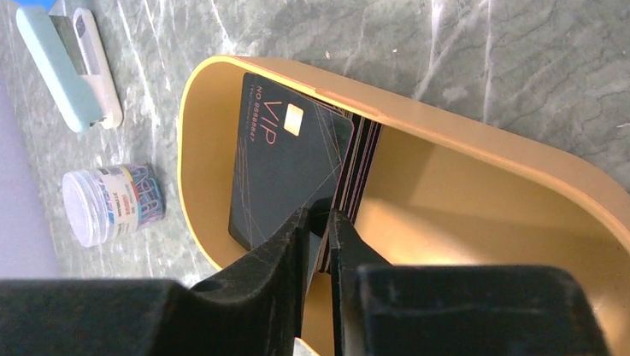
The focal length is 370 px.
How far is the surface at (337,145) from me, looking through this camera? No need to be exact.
13 centimeters
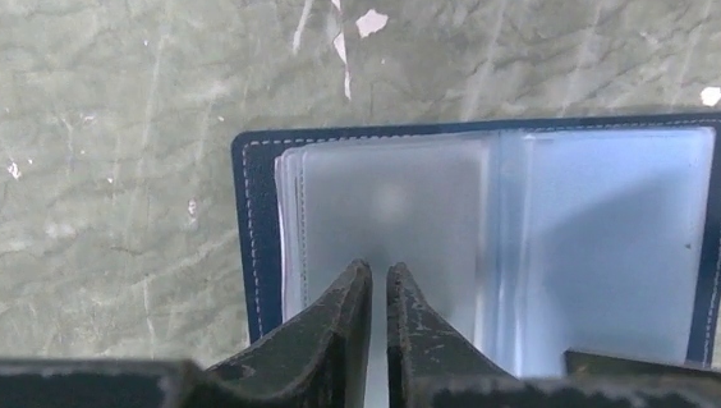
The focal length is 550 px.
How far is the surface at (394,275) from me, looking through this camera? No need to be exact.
13 centimeters
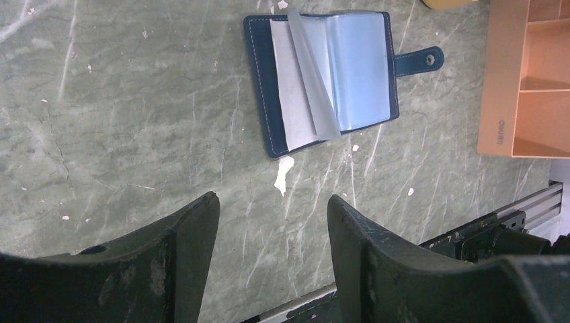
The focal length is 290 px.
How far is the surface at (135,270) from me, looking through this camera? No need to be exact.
7 centimeters
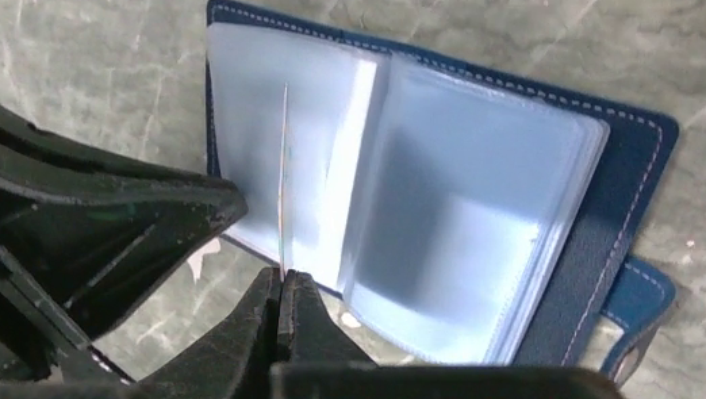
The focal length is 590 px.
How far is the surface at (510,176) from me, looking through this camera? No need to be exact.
17 centimeters
